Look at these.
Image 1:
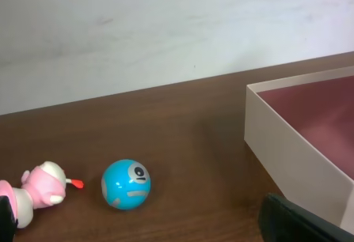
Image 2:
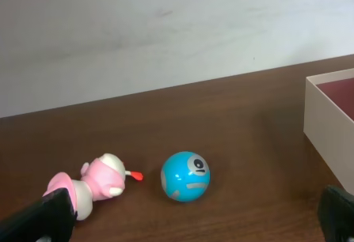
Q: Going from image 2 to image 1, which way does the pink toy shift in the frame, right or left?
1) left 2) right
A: 1
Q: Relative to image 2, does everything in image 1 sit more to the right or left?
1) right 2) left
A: 2
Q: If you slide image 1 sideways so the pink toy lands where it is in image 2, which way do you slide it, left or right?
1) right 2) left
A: 1
